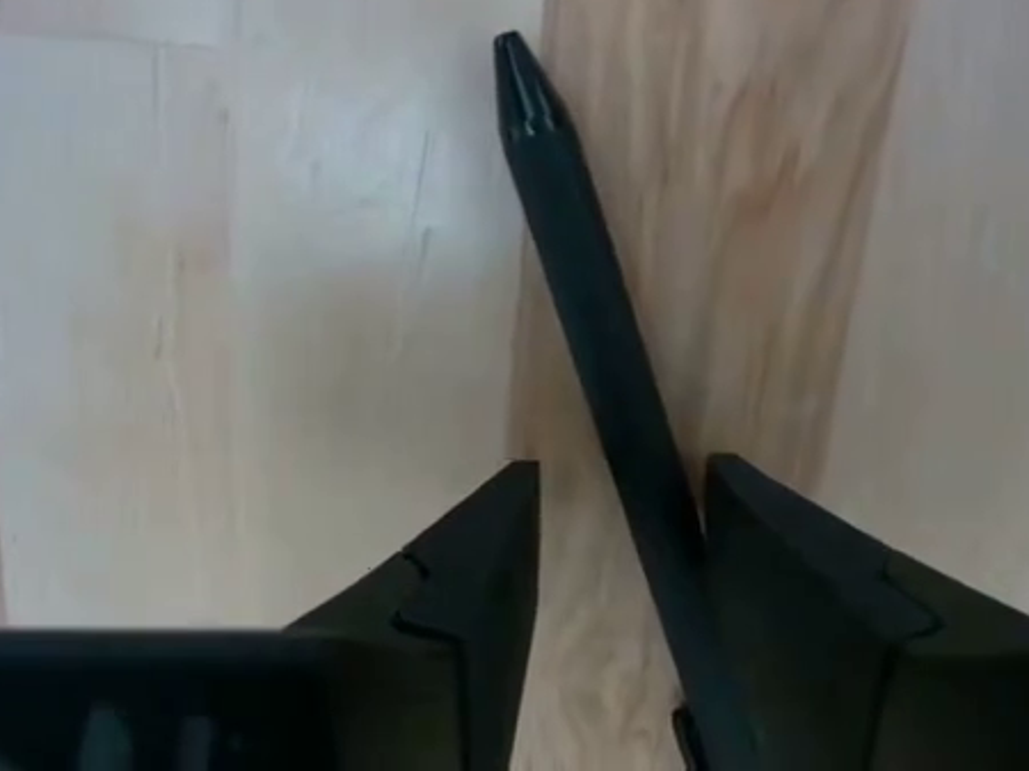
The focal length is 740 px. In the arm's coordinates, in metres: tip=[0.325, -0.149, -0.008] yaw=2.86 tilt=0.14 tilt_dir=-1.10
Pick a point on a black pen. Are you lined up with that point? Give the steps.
Black pen: pixel (588, 326)
Spot straight below the gripper: (627, 496)
Error right in the picture ~ -0.005 m
Error up in the picture ~ 0.028 m
Picture right, in the arm's axes = (cos(yaw), sin(yaw)) = (cos(2.86), sin(2.86)) = (-0.961, 0.278)
Picture up, in the arm's axes = (-sin(yaw), cos(yaw)) = (-0.278, -0.961)
Move = error right * picture right + error up * picture up = -0.005 * (-0.961, 0.278) + 0.028 * (-0.278, -0.961) = (-0.003, -0.028) m
New position = tip + move = (0.325, -0.149) + (-0.003, -0.028) = (0.322, -0.177) m
Length of the move = sqrt((-0.003)**2 + (-0.028)**2) = 0.028 m
Lined up (within 0.02 m)? 0.028 >= 0.02, so no
